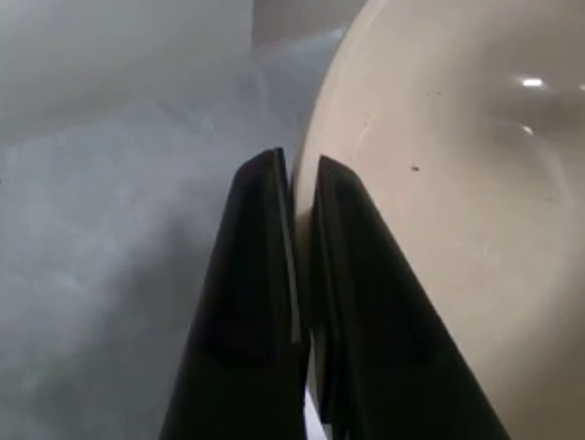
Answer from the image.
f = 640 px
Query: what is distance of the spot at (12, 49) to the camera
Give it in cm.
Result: Roughly 36.3 centimetres.
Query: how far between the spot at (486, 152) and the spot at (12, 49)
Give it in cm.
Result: Looks like 29.8 centimetres.
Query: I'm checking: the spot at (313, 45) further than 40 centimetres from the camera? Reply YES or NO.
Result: YES
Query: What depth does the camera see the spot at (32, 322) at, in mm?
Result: Somewhere near 700 millimetres.
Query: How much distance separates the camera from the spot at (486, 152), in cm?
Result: Looks like 17.9 centimetres.
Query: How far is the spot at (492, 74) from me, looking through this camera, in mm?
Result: Its depth is about 171 millimetres.
